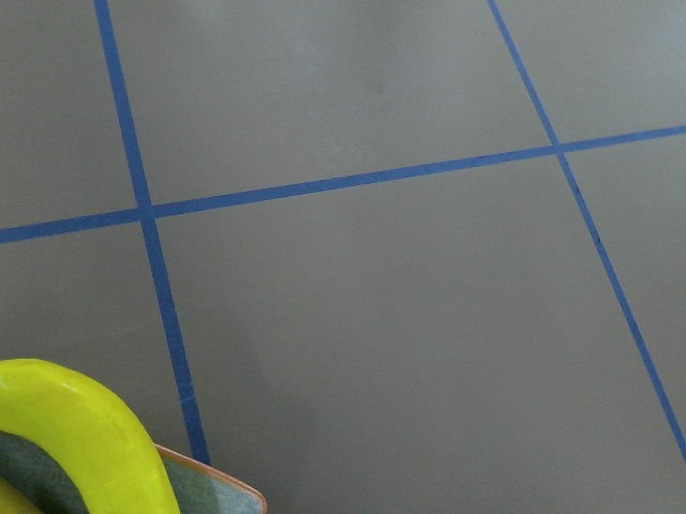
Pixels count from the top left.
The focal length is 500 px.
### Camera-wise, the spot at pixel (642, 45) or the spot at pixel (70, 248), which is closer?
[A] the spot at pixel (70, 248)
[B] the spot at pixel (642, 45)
[A] the spot at pixel (70, 248)

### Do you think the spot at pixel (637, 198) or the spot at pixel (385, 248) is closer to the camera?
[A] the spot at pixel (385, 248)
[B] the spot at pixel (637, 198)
[A] the spot at pixel (385, 248)

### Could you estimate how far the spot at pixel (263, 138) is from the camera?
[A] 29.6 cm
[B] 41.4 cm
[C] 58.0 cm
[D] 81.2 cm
[B] 41.4 cm

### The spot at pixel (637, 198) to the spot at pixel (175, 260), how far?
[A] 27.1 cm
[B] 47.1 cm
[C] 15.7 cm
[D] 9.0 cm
[B] 47.1 cm

